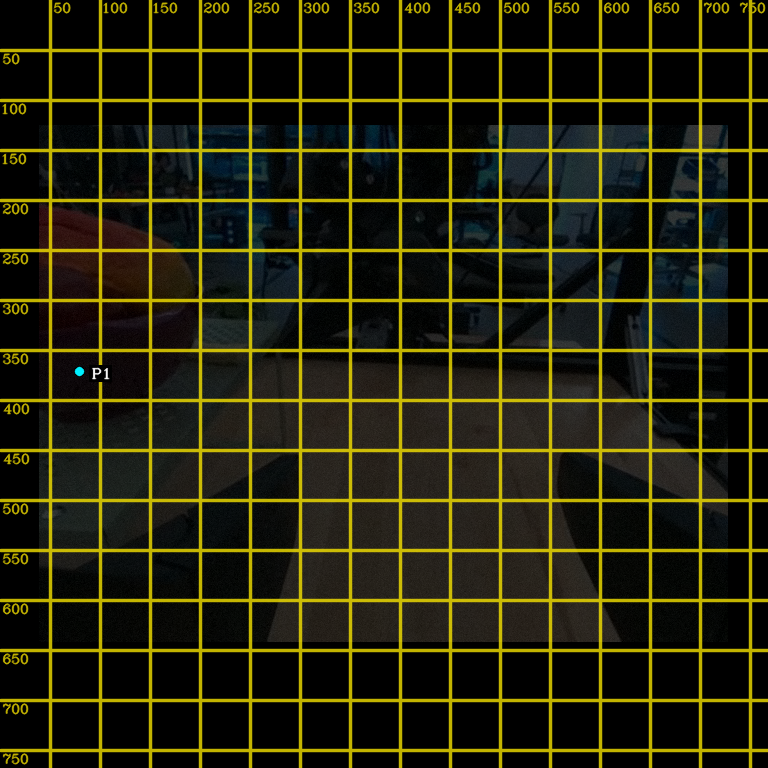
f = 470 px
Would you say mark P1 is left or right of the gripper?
left
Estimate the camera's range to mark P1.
0.233 metres
